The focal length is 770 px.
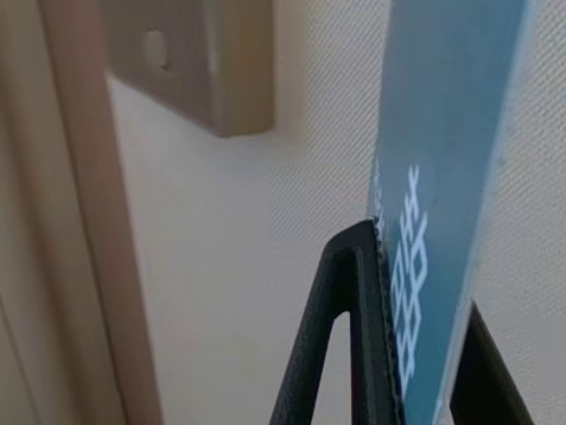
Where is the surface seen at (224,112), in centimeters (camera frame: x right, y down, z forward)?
(-1.7, -2.9, 23.1)

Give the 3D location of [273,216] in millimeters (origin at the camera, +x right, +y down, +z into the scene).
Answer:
(-3, 2, 261)

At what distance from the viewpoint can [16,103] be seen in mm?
685

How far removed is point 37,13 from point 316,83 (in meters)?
0.525

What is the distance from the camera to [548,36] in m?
0.150

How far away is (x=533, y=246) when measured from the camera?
0.174 meters

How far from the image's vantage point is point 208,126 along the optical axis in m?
0.241

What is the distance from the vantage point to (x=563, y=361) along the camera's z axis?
0.591 ft

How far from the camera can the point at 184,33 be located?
0.746 feet

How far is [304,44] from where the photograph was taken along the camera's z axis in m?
0.212

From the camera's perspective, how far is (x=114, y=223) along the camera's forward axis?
70.3 centimetres

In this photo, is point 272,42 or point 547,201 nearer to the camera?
point 547,201

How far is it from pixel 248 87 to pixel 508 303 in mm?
97

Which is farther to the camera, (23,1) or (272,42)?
(23,1)

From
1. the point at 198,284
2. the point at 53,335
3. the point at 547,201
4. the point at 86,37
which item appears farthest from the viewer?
the point at 53,335

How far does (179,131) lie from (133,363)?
59.5 centimetres

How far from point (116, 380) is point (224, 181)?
2.336 ft
